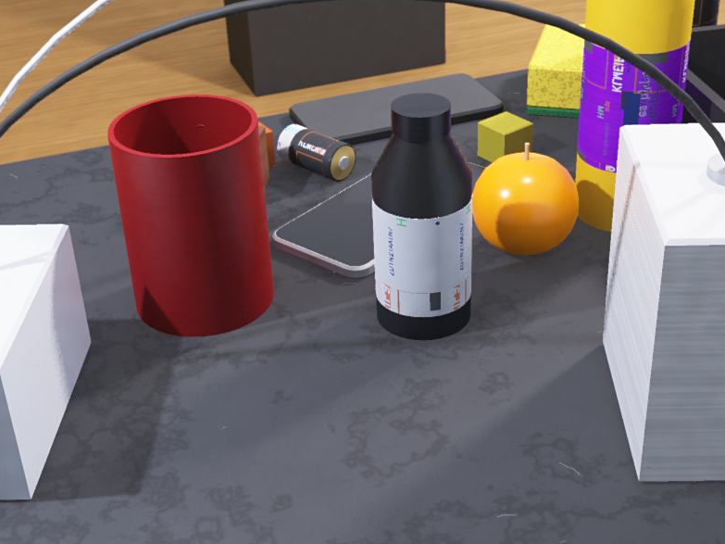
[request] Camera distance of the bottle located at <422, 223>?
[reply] 594 mm.
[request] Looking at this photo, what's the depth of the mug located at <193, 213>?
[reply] 603 mm.
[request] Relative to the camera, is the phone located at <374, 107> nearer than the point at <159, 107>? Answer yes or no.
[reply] No.
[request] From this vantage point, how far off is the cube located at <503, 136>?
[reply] 786 mm.
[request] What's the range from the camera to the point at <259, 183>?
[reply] 628 mm.
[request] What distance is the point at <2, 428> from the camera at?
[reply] 513 mm.
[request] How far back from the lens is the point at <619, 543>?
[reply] 500 mm.
